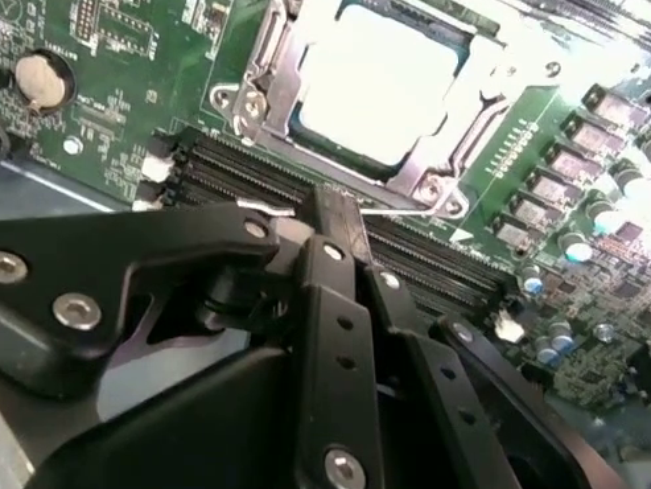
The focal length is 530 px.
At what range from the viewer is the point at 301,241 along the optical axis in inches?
4.98

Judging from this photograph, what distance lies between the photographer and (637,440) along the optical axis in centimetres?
22.3

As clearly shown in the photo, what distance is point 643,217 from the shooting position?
0.625ft

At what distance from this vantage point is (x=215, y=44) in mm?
178

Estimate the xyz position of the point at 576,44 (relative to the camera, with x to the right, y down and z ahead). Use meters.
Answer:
(0.075, -0.060, 0.162)

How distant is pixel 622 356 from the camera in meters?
0.226

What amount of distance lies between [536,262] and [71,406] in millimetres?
181

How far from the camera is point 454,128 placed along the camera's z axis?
0.581ft

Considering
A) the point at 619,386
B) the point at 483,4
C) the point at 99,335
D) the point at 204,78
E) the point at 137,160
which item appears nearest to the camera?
the point at 99,335

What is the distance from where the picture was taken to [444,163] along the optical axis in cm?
18.4

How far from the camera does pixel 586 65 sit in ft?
0.543

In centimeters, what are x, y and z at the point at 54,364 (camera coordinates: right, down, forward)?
(-3.4, 1.5, 6.4)

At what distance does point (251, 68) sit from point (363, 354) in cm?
12.2

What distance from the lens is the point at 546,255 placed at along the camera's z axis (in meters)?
0.205

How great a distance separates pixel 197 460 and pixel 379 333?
0.170 ft

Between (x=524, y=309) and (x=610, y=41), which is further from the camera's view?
(x=524, y=309)

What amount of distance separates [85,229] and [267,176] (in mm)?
121

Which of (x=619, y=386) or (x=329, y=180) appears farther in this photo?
(x=619, y=386)

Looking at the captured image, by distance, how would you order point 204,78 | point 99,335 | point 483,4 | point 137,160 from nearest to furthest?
point 99,335 → point 483,4 → point 204,78 → point 137,160

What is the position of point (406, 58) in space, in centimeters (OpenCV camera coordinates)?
(2.5, -5.8, 16.5)

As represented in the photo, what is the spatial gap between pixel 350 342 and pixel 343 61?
4.32 inches

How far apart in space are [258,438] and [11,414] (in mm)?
32

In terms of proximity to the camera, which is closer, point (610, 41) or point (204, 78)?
point (610, 41)
